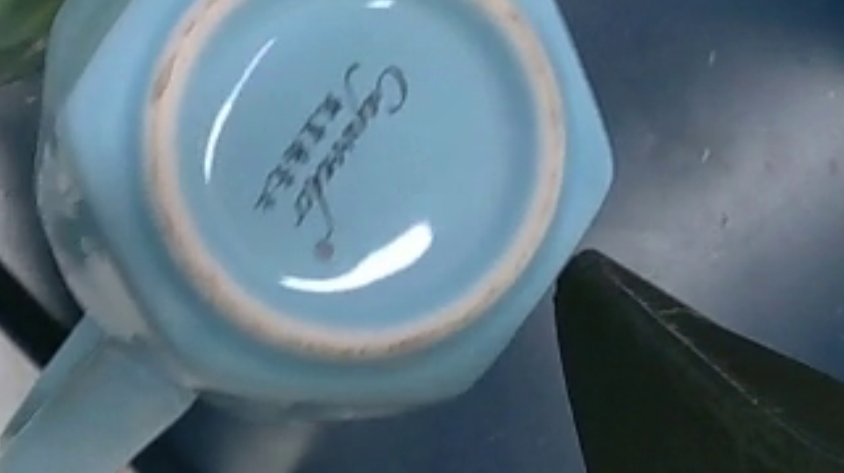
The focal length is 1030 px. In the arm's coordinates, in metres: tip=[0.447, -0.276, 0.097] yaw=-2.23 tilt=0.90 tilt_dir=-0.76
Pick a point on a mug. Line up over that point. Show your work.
Mug: pixel (324, 169)
Going straight down, the gripper lands at: (267, 273)
Offset right in the image ≈ 0.003 m
Offset up in the image ≈ 0.015 m
Image right, in the arm's axes = (cos(yaw), sin(yaw)) = (cos(-2.23), sin(-2.23)) = (-0.612, -0.790)
Image up, in the arm's axes = (-sin(yaw), cos(yaw)) = (0.790, -0.612)
Move = offset right × image right + offset up × image up = 0.003 × (-0.612, -0.790) + 0.015 × (0.790, -0.612) = (0.010, -0.012) m
New position = tip + move = (0.447, -0.276) + (0.010, -0.012) = (0.457, -0.288) m
Length of the move = √(0.010² + (-0.012)²) = 0.016 m
Lined up before moving (within 0.02 m)? 0.016 < 0.02, so yes
